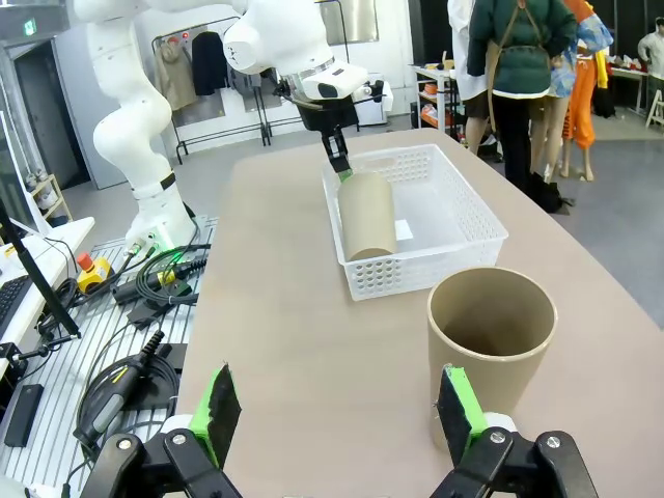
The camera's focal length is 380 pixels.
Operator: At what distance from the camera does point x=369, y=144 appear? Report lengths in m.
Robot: 1.0
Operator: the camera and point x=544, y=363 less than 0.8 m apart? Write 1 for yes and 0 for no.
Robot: 1
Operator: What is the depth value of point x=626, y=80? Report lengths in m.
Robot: 3.7
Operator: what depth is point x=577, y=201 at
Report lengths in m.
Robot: 2.2
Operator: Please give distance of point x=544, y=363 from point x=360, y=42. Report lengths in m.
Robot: 3.9
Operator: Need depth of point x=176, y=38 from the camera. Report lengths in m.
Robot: 3.1
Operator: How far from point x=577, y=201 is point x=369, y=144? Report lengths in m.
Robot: 2.0
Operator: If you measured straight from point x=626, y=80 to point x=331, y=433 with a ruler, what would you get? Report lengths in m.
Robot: 5.9
